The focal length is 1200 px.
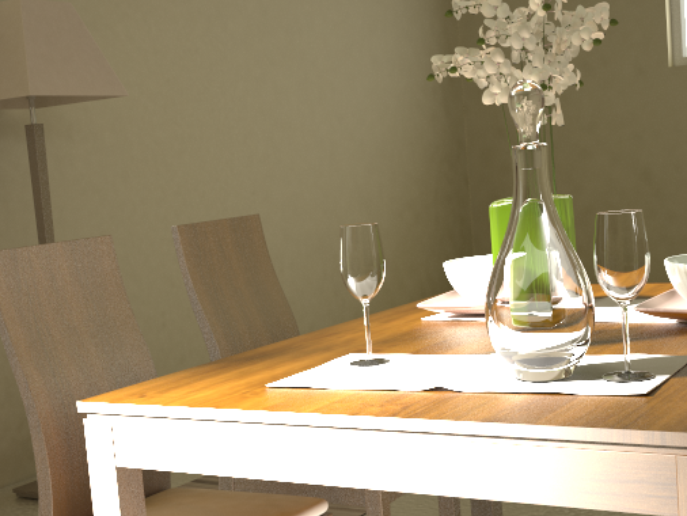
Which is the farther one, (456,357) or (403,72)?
(403,72)

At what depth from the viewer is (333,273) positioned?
6644mm

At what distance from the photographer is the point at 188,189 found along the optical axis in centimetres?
558

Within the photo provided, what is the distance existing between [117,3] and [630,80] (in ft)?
11.7

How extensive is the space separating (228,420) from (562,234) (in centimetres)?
54

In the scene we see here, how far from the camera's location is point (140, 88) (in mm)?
5318

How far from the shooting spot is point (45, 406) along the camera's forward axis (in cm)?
227

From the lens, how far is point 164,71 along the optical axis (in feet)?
17.9

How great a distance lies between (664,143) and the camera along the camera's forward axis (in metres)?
7.44

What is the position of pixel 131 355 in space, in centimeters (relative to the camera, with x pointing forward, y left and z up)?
(250, 45, -20)

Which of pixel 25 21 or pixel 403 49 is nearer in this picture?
pixel 25 21

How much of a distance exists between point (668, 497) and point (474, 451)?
25 centimetres

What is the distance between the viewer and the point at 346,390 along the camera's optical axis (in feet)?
5.89

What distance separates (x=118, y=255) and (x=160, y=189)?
419 millimetres

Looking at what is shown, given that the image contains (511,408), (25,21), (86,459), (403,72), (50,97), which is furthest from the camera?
(403,72)

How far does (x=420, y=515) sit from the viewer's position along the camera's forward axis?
12.5 ft

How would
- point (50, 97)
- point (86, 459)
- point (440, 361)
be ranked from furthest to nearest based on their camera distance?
point (50, 97), point (86, 459), point (440, 361)

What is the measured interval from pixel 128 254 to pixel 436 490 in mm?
3812

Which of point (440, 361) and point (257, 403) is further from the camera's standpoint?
point (440, 361)

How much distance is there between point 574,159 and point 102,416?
20.4ft

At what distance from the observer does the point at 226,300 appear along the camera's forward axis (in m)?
2.84

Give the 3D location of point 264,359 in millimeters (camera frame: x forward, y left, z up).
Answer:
(2156, 143, -182)

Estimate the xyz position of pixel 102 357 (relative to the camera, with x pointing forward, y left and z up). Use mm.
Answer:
(2432, 492, -204)
